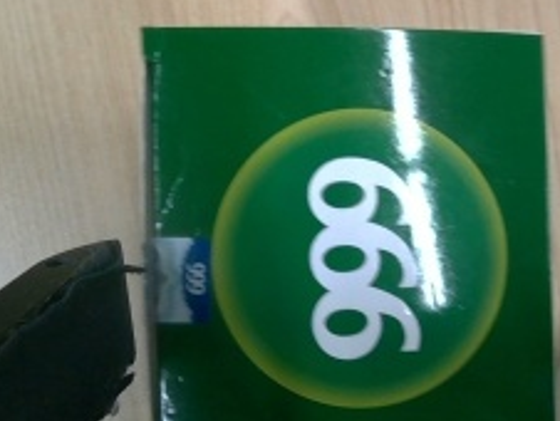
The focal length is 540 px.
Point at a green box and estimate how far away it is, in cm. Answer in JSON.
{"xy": [350, 221], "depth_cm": 9.7}
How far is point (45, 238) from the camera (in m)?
0.163
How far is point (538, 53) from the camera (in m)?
0.103
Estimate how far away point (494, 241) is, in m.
0.100
